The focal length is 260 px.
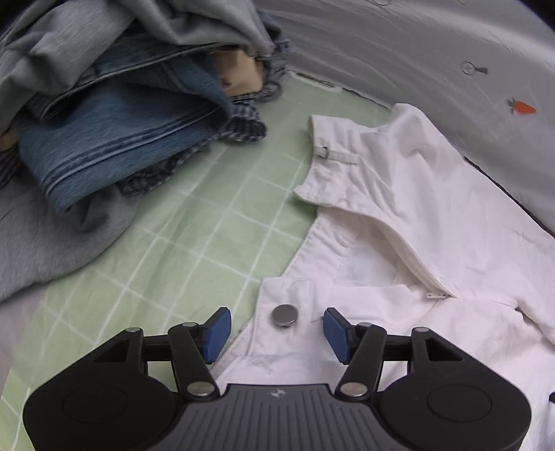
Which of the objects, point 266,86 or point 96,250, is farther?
point 266,86

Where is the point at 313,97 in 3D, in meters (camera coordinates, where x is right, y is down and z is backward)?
(0.054, -0.234, -0.337)

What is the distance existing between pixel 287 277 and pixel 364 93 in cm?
39.0

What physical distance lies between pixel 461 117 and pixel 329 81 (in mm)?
254

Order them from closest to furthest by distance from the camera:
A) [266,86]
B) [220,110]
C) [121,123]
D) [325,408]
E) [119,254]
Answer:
[325,408], [121,123], [119,254], [220,110], [266,86]

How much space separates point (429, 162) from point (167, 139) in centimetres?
28.7

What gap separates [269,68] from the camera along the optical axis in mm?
276

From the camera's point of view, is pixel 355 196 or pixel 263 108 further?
pixel 263 108

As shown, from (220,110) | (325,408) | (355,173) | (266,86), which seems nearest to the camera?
(325,408)

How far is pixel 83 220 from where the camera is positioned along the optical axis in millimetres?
151

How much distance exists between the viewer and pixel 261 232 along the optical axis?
20.0 cm

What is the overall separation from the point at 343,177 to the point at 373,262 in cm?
8.2

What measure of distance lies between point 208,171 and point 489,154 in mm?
522

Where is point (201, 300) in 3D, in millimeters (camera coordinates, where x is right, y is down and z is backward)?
(-50, 31, -164)

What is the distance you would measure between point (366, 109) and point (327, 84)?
0.273ft

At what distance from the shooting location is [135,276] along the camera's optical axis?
6.29 inches

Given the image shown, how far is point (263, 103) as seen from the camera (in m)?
0.30

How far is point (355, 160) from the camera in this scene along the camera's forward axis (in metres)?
0.23

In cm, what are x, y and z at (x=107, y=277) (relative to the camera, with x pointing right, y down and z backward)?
(-11.9, 1.7, -15.3)

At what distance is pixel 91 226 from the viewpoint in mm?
152

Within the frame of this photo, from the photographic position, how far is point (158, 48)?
0.13 m

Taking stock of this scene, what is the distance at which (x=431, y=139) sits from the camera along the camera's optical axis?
0.827 feet

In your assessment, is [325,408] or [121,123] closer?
[325,408]
